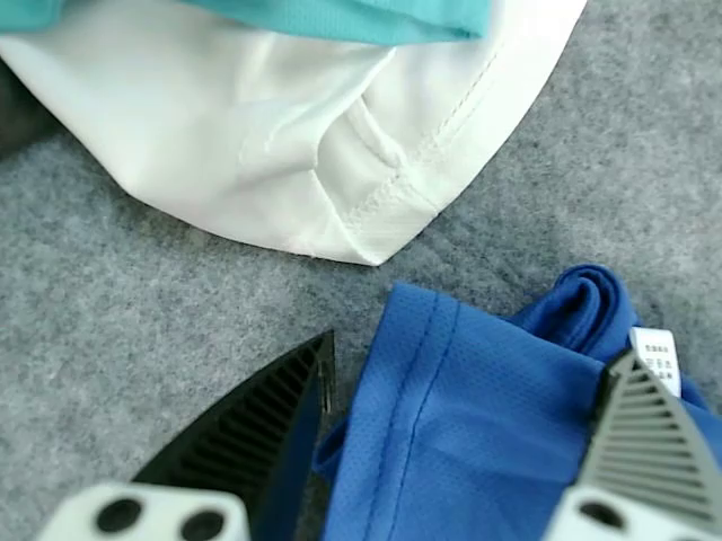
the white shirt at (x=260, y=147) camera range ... 11.2 cm
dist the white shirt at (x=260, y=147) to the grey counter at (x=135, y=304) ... 5.7 cm
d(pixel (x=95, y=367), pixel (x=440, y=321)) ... 9.2 cm
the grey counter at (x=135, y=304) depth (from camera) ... 13.7 cm
